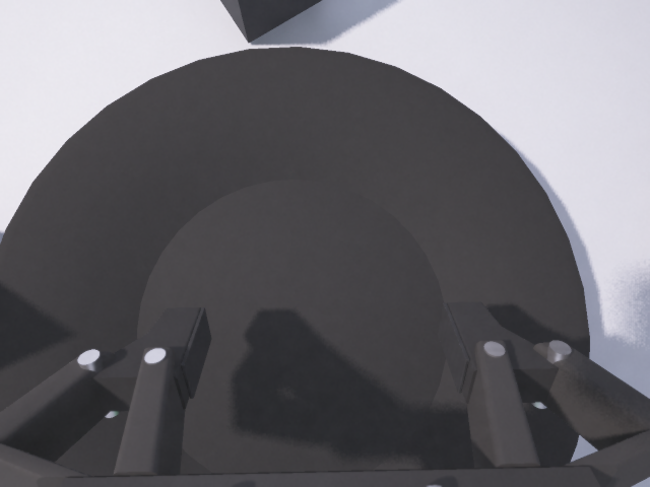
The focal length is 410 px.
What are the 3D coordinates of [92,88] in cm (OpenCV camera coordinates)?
(-8.4, -5.6, 14.8)

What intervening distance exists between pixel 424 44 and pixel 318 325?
0.112 meters

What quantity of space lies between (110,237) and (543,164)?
0.155 metres

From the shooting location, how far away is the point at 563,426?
12.7 cm

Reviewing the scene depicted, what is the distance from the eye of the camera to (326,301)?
0.141 m

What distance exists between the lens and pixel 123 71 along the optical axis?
0.149 m

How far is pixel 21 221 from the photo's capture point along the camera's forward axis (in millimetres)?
125

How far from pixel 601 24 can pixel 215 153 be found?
155 millimetres

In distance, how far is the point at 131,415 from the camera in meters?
0.081

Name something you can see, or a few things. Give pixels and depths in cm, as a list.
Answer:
- plate (289, 261): 14.2 cm

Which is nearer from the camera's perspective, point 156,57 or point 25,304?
point 25,304

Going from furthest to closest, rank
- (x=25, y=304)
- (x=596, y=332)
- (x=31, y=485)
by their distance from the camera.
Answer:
(x=596, y=332) → (x=25, y=304) → (x=31, y=485)

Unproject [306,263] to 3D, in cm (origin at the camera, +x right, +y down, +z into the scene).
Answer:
(-0.6, 0.7, 14.2)

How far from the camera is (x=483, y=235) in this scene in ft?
0.452

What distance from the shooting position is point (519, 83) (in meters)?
0.155

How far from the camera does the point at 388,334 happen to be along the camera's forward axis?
0.463 feet

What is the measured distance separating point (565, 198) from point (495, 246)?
0.040 m

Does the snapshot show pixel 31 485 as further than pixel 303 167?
No
